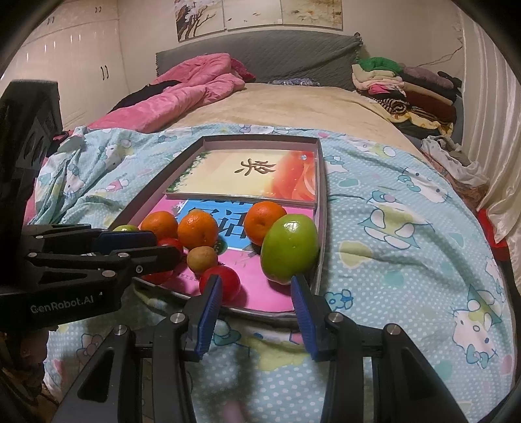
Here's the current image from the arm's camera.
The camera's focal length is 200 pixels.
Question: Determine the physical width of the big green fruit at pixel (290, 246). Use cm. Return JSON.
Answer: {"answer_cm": 4.0}

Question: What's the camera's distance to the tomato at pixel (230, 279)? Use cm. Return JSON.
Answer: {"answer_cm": 13.7}

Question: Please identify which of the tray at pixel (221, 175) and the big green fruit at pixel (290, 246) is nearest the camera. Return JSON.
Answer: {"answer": "big green fruit"}

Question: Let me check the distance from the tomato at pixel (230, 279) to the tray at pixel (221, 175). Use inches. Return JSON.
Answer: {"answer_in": 6.9}

